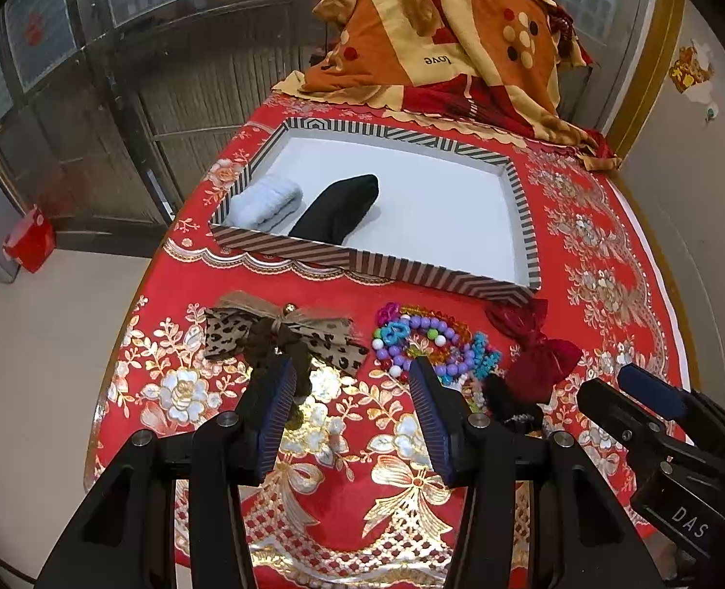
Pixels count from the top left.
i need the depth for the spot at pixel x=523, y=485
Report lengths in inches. 7.5 in
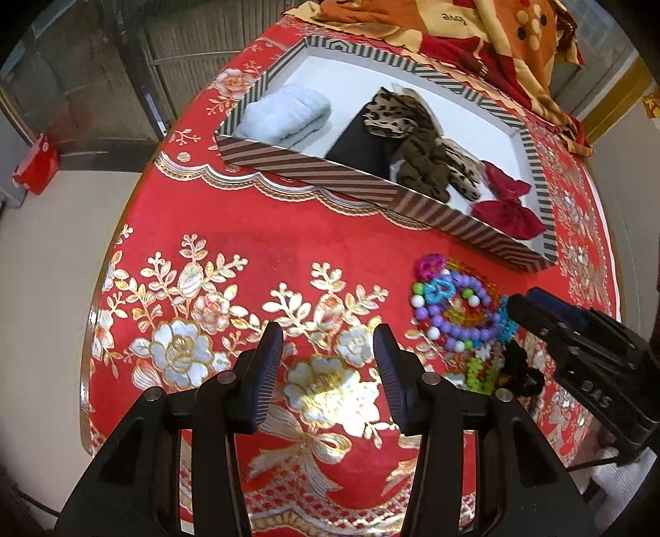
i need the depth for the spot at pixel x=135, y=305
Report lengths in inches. 6.0 in
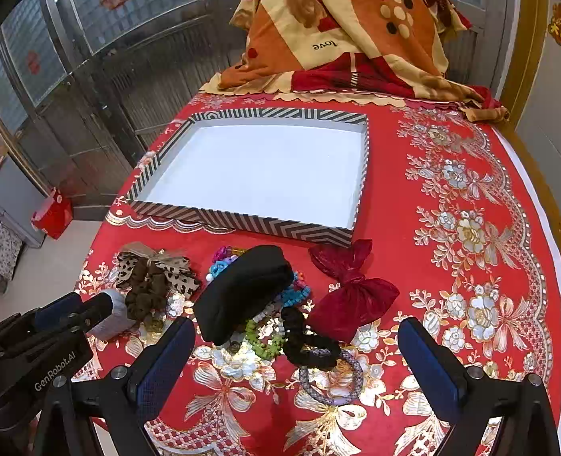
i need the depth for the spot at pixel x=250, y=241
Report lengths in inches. 11.3 in
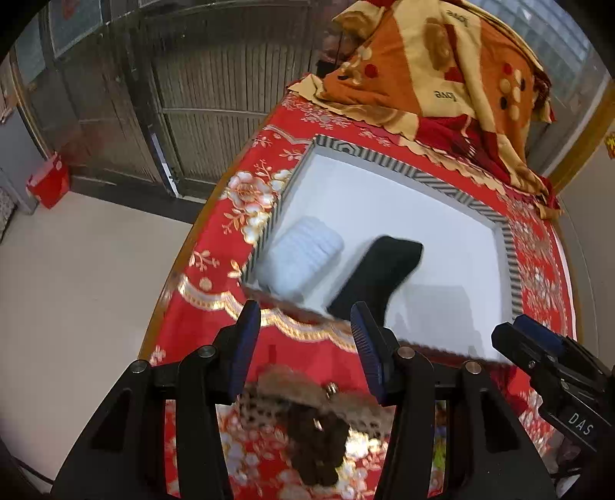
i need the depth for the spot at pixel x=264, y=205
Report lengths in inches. 10.7 in
